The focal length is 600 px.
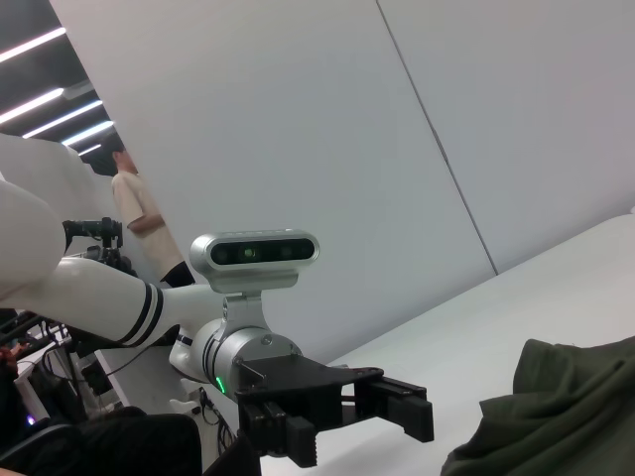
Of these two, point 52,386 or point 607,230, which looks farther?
point 52,386

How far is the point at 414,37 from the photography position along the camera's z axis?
0.865m

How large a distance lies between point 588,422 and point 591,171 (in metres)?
0.583

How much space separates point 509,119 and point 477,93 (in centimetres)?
6.2

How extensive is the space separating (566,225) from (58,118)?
460.0 centimetres

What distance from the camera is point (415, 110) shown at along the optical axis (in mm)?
876

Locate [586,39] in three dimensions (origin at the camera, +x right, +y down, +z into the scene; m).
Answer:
(0.386, -0.295, 0.891)

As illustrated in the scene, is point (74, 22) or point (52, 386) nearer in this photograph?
point (74, 22)

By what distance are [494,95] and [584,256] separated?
0.268 m

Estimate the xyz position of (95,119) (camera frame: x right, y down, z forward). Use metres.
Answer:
(-1.780, -0.945, 4.738)

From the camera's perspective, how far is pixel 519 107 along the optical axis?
2.929 feet

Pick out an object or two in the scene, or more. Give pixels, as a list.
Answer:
- person (140, 212)

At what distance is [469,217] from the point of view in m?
0.901

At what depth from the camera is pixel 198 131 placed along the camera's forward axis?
2.767ft

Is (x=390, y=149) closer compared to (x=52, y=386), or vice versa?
(x=390, y=149)

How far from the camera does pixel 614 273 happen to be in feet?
2.272

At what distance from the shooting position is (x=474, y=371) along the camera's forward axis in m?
0.618

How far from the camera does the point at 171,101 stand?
2.743ft
